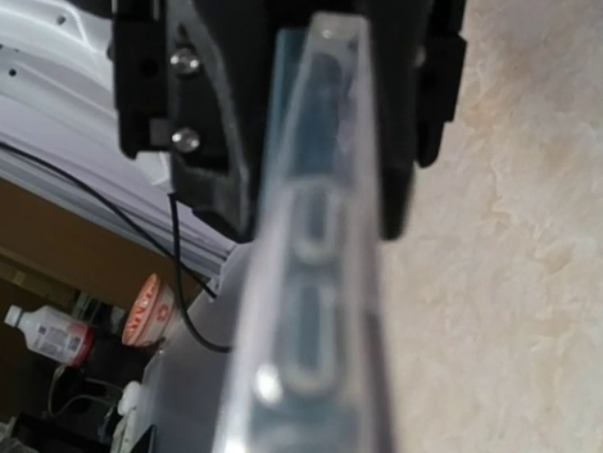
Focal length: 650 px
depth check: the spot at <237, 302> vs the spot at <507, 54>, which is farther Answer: The spot at <237, 302>.
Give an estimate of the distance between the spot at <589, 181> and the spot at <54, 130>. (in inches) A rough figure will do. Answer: ~25 inches.
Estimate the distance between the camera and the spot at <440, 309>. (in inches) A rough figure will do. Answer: ~16 inches.
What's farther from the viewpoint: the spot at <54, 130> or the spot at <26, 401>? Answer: The spot at <26, 401>.
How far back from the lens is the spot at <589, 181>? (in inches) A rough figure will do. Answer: ~13 inches.
